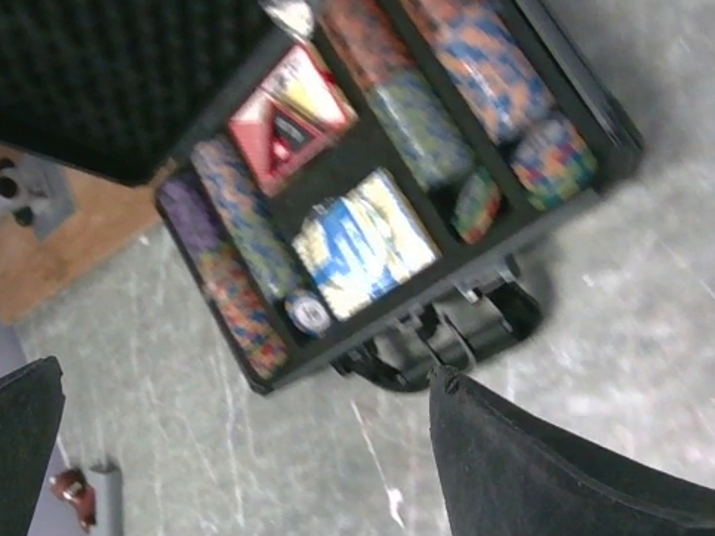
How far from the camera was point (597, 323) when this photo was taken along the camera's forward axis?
42.9 centimetres

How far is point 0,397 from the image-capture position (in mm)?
108

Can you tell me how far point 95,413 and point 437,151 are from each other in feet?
1.91

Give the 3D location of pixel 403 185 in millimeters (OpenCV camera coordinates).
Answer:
(27, -52, 423)

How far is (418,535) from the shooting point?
530 millimetres

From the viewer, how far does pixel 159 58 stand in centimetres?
47.1

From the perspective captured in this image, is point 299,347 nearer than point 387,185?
No

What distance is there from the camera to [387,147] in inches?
16.67

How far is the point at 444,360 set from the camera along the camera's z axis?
18.24 inches

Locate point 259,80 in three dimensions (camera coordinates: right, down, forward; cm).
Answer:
(-7.2, -13.6, 46.6)

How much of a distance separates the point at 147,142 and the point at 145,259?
16.2cm

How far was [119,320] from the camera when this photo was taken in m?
0.70

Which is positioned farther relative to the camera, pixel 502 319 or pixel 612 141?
pixel 502 319

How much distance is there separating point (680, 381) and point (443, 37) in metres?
0.25

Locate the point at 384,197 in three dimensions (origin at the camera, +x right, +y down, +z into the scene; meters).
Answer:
(0.015, -0.045, 0.424)

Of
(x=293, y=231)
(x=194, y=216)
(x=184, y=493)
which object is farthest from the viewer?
(x=184, y=493)

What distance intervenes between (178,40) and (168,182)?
11.8cm

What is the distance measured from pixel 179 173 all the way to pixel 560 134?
30.0 cm

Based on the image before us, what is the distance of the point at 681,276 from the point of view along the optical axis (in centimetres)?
40.0

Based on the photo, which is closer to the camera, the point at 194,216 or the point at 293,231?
the point at 293,231

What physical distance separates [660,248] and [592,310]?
0.178 feet

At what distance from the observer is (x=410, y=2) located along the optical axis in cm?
39.3

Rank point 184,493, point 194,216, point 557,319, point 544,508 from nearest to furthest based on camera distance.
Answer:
point 544,508, point 557,319, point 194,216, point 184,493
